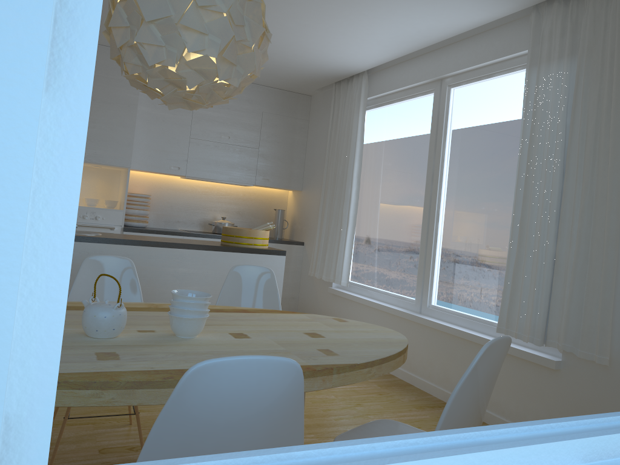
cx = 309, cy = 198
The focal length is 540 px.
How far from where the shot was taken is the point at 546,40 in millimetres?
3315

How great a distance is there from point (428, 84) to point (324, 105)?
181cm

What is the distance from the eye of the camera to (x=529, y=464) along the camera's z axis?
53cm

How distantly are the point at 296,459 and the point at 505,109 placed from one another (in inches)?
145

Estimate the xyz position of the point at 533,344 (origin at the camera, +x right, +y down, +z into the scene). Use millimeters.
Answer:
(1383, 905, 3320)

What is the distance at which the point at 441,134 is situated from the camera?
4319 millimetres

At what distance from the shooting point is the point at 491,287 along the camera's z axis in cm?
371

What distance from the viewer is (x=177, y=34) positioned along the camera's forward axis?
1841 millimetres

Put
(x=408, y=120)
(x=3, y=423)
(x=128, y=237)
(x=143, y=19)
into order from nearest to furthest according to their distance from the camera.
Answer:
(x=3, y=423) < (x=143, y=19) < (x=128, y=237) < (x=408, y=120)

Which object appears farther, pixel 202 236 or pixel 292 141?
pixel 292 141

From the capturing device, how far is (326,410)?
3439 millimetres

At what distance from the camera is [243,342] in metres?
1.97

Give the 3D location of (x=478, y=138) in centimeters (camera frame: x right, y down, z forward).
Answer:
(125, -45, 399)

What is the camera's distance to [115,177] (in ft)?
19.1

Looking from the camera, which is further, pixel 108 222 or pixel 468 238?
pixel 108 222

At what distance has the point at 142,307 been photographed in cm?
245

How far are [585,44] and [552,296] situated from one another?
4.80ft

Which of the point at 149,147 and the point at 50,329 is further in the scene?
the point at 149,147

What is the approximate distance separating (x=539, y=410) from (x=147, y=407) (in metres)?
2.32

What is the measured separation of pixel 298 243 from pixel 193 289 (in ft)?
8.05

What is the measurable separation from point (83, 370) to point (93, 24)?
4.40 ft

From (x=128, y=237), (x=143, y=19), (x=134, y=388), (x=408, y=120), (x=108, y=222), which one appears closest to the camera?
(x=134, y=388)

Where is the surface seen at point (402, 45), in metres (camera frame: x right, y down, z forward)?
(0.76, -1.25, 4.40)
